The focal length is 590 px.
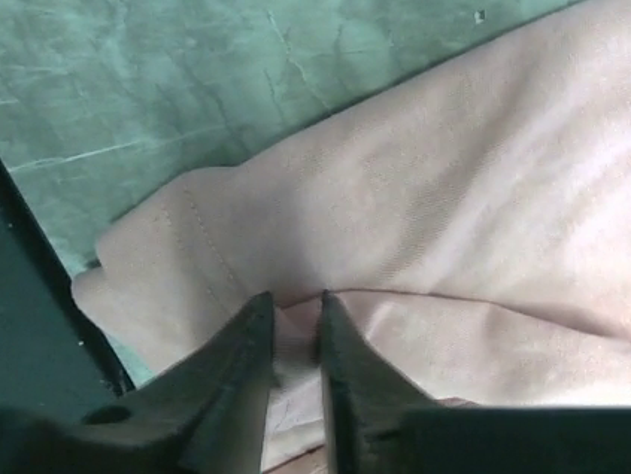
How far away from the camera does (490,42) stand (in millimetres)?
138

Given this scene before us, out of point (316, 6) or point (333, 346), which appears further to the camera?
point (316, 6)

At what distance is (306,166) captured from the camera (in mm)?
142

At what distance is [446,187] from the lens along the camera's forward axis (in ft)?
0.49

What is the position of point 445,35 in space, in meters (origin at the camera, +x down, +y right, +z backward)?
(-0.047, 0.030, -0.136)

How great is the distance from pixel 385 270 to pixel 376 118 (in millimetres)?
41

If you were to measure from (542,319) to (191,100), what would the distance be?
119mm

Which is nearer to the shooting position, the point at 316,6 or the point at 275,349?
the point at 316,6

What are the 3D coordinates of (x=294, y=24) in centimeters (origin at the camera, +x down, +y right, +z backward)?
(-4.7, -0.5, -13.0)

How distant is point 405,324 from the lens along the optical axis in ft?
0.53

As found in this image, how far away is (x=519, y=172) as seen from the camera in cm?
14.9

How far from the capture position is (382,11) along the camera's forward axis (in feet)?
0.43

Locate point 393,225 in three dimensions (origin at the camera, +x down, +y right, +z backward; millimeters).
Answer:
(-3, 20, -151)

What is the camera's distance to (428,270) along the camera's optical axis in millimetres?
160

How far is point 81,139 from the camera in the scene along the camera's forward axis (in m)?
0.14

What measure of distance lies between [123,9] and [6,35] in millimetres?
25

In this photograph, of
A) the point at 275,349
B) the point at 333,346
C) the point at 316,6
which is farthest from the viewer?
the point at 275,349

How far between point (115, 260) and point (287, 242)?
1.67 inches

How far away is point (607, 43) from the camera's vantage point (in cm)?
13.9

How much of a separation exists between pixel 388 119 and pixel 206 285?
6.1cm

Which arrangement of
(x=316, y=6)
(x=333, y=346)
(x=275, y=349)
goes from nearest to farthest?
1. (x=333, y=346)
2. (x=316, y=6)
3. (x=275, y=349)

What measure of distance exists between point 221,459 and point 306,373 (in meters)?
0.07

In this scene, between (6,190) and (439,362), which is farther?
(439,362)
